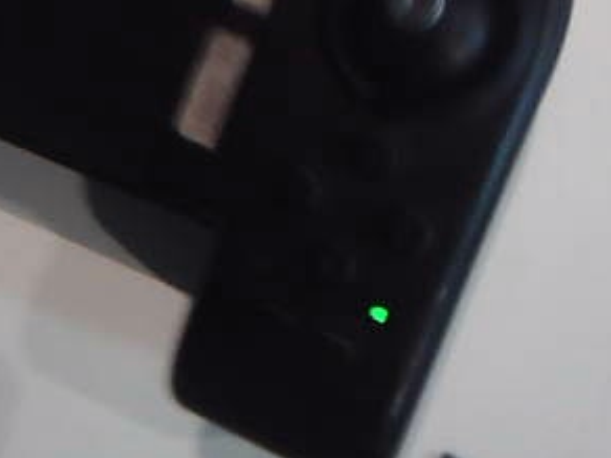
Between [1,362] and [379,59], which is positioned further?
[1,362]

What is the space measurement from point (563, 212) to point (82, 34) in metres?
0.092

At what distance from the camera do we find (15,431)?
0.210 metres

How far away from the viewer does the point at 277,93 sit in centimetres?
14.9

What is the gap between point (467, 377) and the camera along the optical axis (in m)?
0.187

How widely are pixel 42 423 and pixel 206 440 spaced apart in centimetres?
3.7

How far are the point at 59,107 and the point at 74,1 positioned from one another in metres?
0.019

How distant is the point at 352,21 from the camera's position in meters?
0.142

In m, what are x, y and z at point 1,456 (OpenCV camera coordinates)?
(-0.067, 0.050, 0.212)

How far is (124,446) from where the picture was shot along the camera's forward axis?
8.06 inches

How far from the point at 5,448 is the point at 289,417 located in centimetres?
9.2

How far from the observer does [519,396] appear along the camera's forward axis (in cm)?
18.5

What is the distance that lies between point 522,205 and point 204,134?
63 millimetres

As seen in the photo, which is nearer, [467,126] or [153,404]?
[467,126]

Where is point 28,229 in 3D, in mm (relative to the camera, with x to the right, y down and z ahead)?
(-60, 0, 202)

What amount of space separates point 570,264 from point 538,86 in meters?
0.052

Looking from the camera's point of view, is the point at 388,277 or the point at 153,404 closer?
the point at 388,277

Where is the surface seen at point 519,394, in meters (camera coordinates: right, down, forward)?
(0.039, 0.030, 0.185)

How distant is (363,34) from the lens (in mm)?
142

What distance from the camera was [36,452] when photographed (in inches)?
8.26

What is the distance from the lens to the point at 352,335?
0.473ft
